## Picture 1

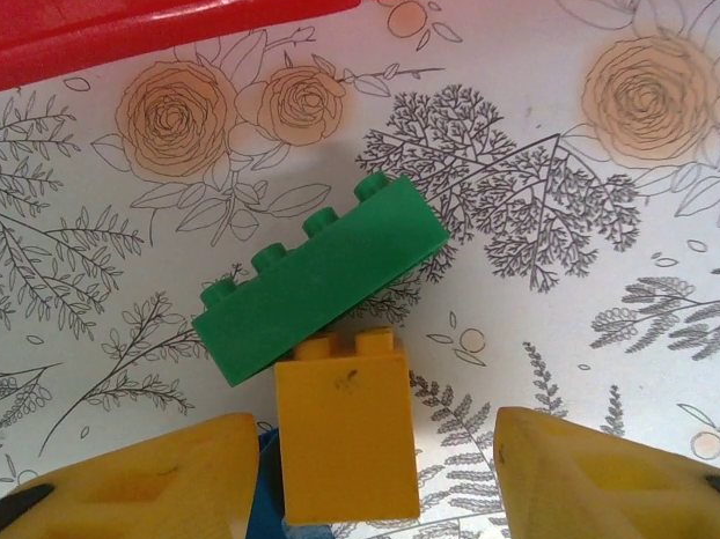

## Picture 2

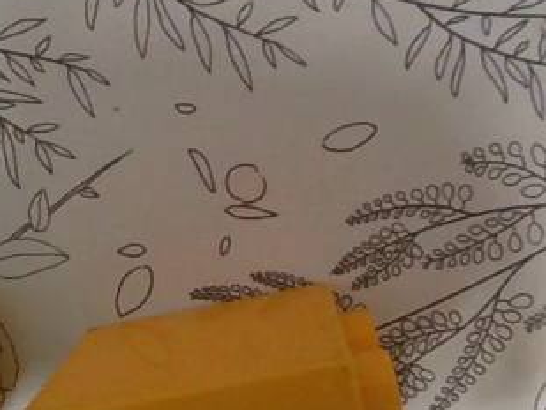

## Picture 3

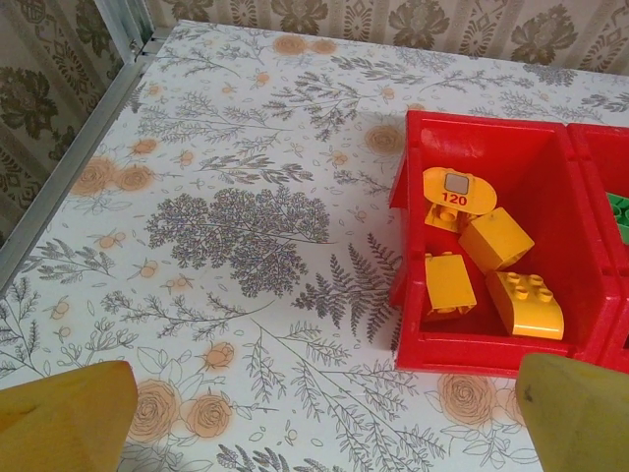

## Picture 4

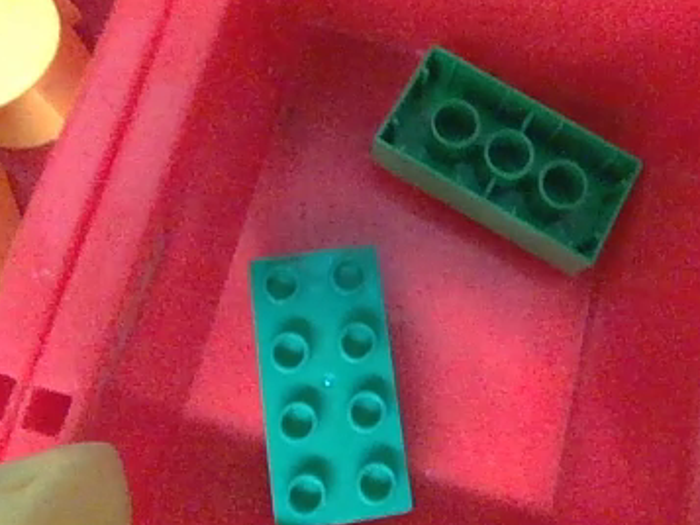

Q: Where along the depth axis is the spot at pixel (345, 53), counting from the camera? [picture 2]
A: 3.9 in
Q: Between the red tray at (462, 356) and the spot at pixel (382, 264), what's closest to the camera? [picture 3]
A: The red tray at (462, 356)
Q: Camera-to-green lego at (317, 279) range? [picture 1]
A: 4.2 in
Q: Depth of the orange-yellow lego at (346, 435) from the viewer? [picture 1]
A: 4.1 in
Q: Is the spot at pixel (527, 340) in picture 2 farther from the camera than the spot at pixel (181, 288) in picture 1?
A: No
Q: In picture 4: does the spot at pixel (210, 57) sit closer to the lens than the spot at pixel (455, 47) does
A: Yes
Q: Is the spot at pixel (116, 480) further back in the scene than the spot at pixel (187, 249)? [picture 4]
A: No
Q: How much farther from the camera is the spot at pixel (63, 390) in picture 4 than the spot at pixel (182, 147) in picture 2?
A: 1.1 in
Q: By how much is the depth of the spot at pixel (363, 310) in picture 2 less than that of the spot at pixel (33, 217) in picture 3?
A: 10.7 in
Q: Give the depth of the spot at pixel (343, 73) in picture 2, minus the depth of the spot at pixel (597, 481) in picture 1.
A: 1.1 in
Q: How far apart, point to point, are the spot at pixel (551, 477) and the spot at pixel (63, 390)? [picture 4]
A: 5.0 in
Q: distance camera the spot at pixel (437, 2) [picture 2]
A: 3.9 in
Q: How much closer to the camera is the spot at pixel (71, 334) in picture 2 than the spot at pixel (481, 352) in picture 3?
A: 5.2 in
